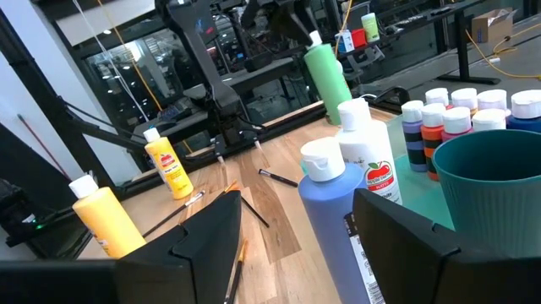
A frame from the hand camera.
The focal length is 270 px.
Prompt: Describe the move, relative to the hand, that would put the fingertips at the blue bottle at <331, 203>. I need it in mm. Number only. Positive means right and up and forward.
Response: (+27, -41, +65)

